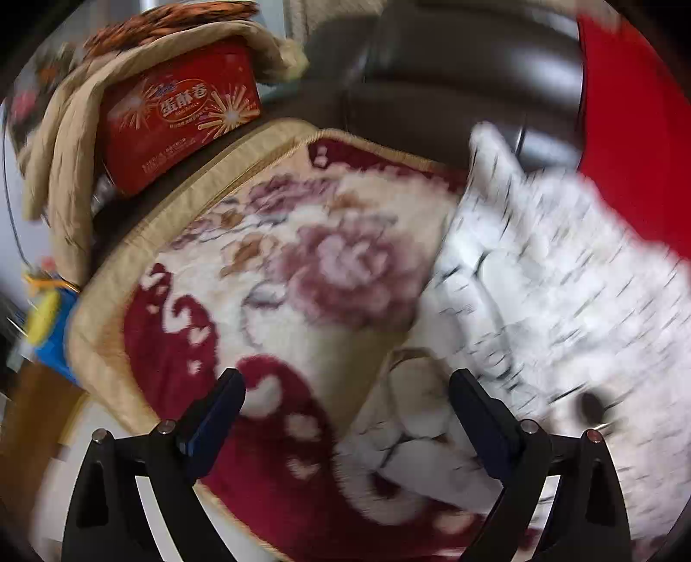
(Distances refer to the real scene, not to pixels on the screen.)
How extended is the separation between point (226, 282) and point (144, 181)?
252mm

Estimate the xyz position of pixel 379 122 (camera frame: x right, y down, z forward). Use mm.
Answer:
(65, -329, 416)

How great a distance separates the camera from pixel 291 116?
1.349ft

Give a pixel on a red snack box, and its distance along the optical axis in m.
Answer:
(178, 117), 0.265 m

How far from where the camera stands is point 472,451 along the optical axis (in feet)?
0.28

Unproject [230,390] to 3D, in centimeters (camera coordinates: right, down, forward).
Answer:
(-4.6, 3.7, 9.5)

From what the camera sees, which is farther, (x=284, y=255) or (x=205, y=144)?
(x=205, y=144)

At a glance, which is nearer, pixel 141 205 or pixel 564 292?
pixel 564 292

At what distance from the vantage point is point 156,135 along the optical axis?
25.5 centimetres

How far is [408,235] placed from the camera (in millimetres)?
242

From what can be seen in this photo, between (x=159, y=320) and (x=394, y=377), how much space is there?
21.9 cm

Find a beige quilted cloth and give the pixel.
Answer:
[65,164]

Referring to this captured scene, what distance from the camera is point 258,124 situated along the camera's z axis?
378mm

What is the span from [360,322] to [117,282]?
0.32 meters

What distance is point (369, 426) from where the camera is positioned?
0.11 metres

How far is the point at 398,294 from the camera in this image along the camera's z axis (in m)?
0.20

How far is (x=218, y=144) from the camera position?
13.50 inches

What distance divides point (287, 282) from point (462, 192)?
0.25 meters

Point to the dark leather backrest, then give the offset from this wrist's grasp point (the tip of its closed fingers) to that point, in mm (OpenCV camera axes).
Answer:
(452, 85), offset (202, -432, 215)

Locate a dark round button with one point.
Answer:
(590, 404)

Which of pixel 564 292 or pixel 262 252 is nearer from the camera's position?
pixel 564 292
